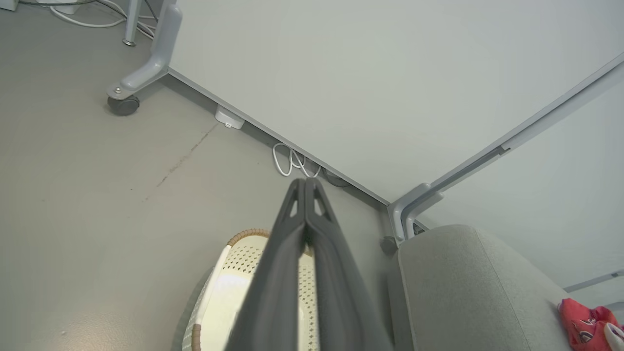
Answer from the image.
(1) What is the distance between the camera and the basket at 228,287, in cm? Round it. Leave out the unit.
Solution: 48
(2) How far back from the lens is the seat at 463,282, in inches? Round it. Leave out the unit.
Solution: 21
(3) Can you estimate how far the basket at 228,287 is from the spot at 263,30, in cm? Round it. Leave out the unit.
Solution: 61
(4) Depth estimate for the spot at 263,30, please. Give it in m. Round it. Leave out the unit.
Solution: 0.60
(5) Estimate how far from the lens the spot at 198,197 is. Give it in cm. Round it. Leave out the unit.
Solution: 58
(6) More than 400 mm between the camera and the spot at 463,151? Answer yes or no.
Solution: yes
